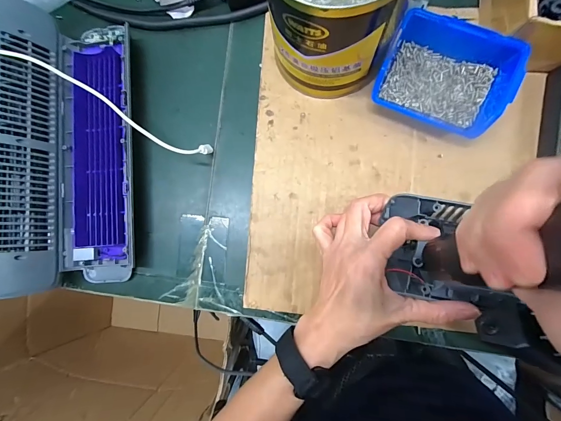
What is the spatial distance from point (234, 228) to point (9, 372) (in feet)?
2.258

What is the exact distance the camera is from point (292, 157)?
32.4 cm

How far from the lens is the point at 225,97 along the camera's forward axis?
0.338 m

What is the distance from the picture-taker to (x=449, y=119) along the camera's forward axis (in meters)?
0.306

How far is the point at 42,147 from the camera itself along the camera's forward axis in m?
0.302

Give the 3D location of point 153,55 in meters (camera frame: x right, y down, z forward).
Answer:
(-0.151, -0.184, 0.351)

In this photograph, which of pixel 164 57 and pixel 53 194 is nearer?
pixel 53 194

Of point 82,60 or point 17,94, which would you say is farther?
point 82,60

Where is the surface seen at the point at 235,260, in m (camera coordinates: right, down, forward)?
(-0.049, 0.054, 0.319)

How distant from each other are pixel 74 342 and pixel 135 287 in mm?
715

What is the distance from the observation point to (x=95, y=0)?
352 mm

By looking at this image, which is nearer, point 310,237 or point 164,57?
point 310,237

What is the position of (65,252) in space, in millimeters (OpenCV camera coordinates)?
(-228, 45, 303)

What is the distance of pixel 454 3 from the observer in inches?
13.41

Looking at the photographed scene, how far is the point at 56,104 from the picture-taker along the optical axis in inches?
12.45

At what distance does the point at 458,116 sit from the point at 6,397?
0.880 m

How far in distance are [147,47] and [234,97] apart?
12.7 cm

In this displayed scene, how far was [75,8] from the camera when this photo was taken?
35.9cm

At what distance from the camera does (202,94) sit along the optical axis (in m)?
0.341

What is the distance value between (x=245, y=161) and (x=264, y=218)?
0.218 feet

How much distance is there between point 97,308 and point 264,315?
84.6cm
